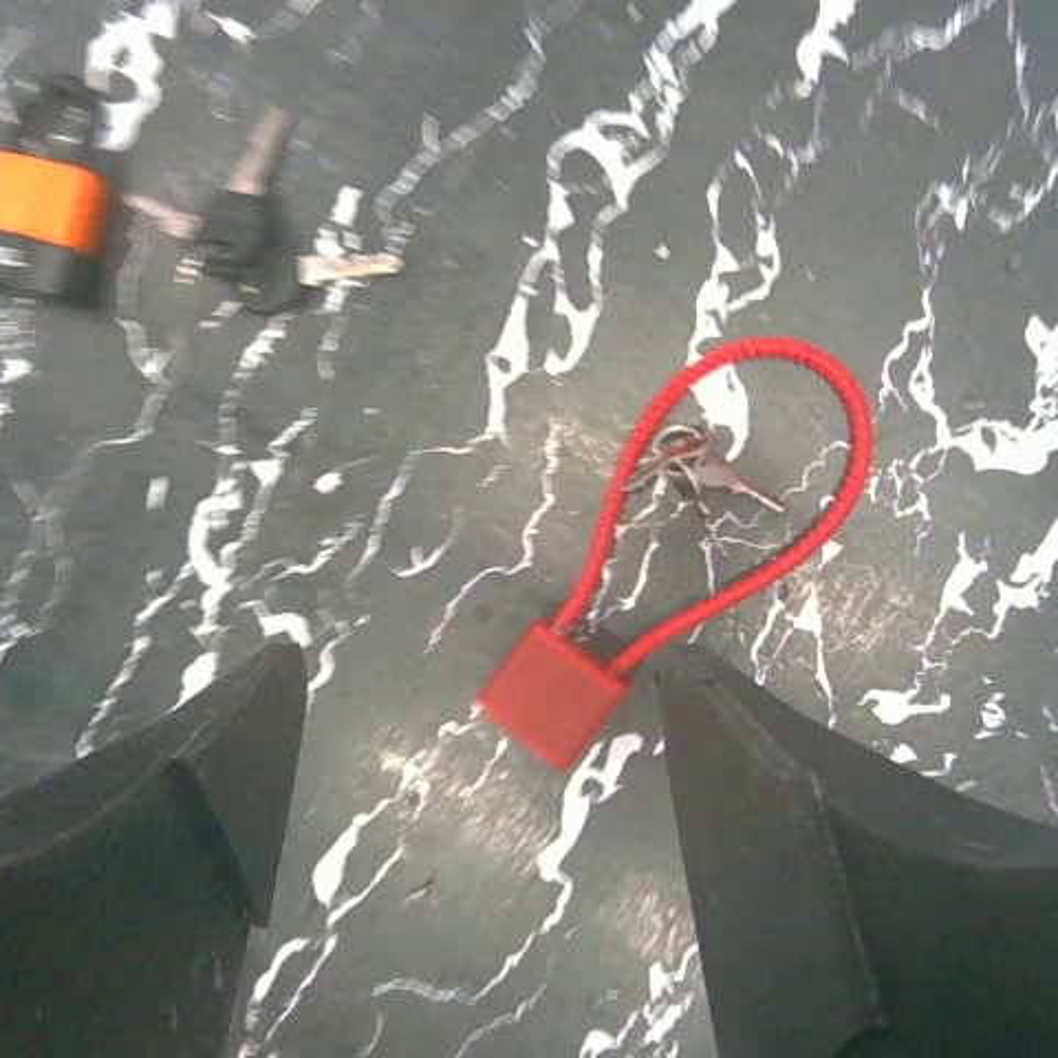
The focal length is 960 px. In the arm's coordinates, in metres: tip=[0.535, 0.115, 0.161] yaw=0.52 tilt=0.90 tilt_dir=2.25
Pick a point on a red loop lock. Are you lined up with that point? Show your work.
Red loop lock: at (554, 688)
Spot straight below the gripper: (557, 601)
Offset right in the picture ≈ 0.000 m
Offset up in the picture ≈ -0.023 m
Picture right, in the arm's axes = (cos(yaw), sin(yaw)) = (cos(0.52), sin(0.52)) = (0.868, 0.497)
Picture up, in the arm's axes = (-sin(yaw), cos(yaw)) = (-0.497, 0.868)
Move = offset right × picture right + offset up × picture up = 0.000 × (0.868, 0.497) + (-0.023) × (-0.497, 0.868) = (0.011, -0.020) m
New position = tip + move = (0.535, 0.115) + (0.011, -0.020) = (0.546, 0.095) m
Distance to move = √(0.011² + (-0.020)²) = 0.023 m
Lined up (within 0.02 m)? 0.023 ≥ 0.02, so no
